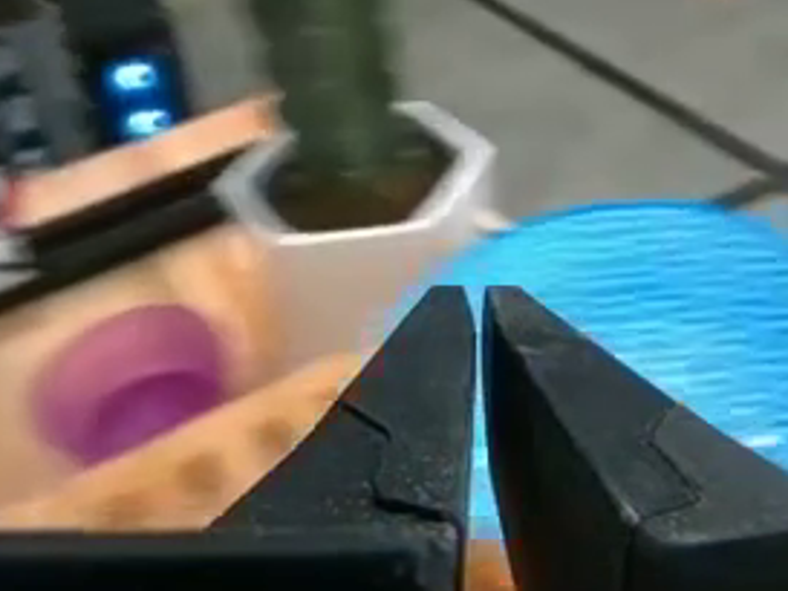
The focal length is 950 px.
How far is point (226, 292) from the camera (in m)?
0.682
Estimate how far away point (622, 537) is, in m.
0.062
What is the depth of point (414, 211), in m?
0.507
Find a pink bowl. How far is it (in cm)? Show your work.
Location: (134, 379)
Edge pixels: (36, 425), (214, 336)
Size in pixels = √((214 − 36)² + (425 − 336)²) = 199 px
Physical size ≈ 11.6 cm
Distance from the camera = focal length × physical size ÷ size in pixels = 950 × 11.6 ÷ 199 = 55.4 cm
